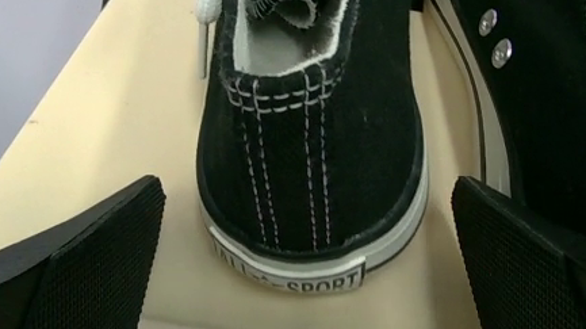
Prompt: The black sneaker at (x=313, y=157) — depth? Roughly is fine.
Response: Approximately 0.10 metres.

